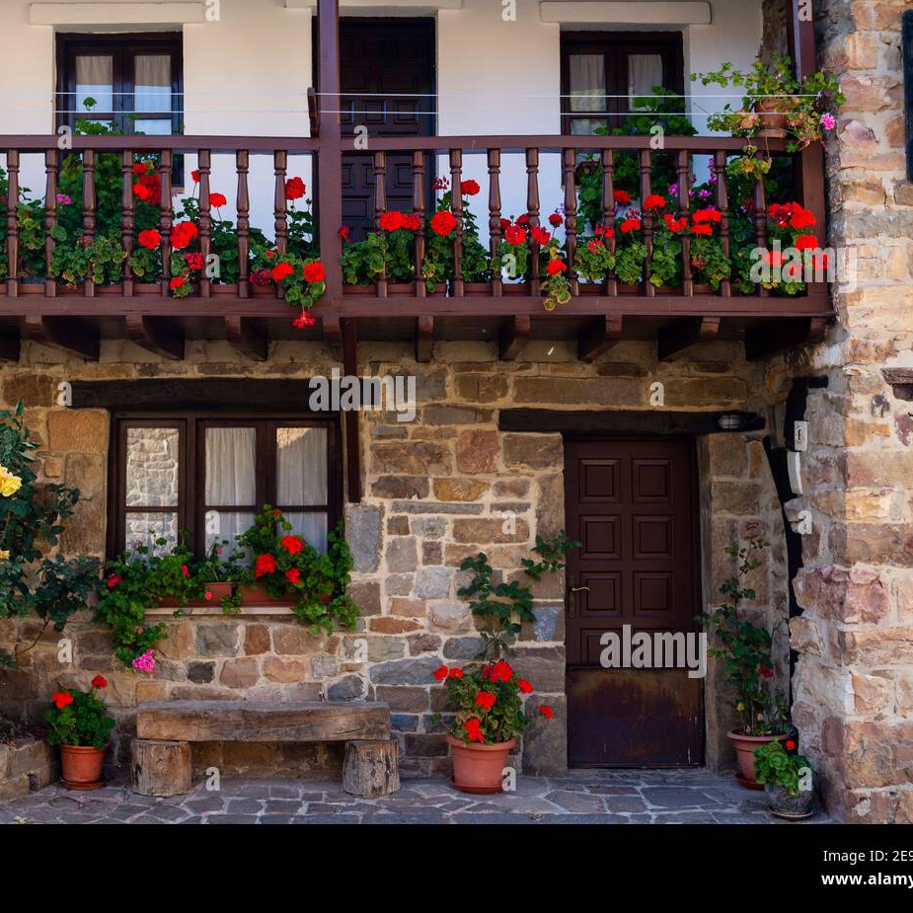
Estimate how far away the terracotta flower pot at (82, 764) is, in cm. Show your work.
Edge pixels: (59, 756), (106, 756)
True span ≈ 26.2 cm
Span in the image = 106 − 59 = 47 px
Focal length ≈ 1010 px
Distance from the camera = focal length × true span ÷ span in the image = 1010 × 26.2 ÷ 47 = 563.0 cm
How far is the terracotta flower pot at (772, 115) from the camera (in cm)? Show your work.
Edge pixels: (773, 97), (773, 138)
True span ≈ 20.8 cm
Span in the image = 138 − 97 = 41 px
Distance from the camera = focal length × true span ÷ span in the image = 1010 × 20.8 ÷ 41 = 512.4 cm
